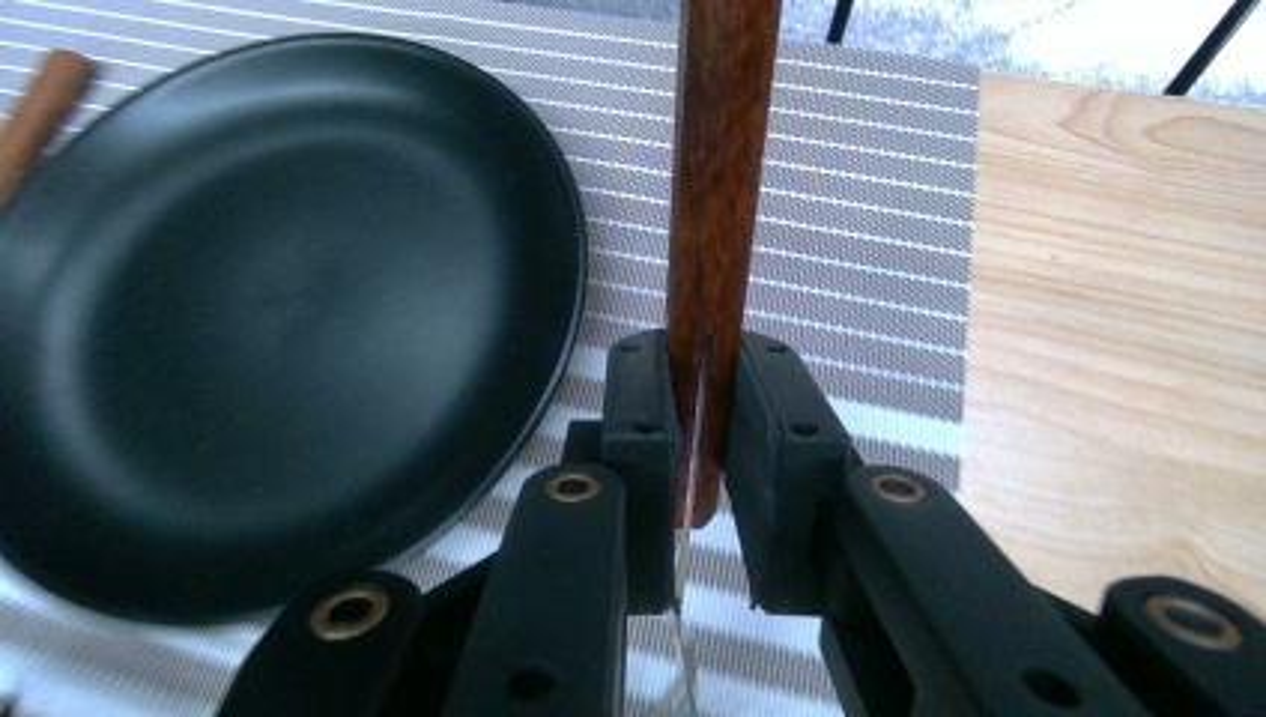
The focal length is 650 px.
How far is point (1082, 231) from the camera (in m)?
0.230
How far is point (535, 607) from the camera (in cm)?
5.4
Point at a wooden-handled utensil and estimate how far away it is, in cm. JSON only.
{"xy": [721, 165], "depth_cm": 7.6}
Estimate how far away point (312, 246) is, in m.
0.237
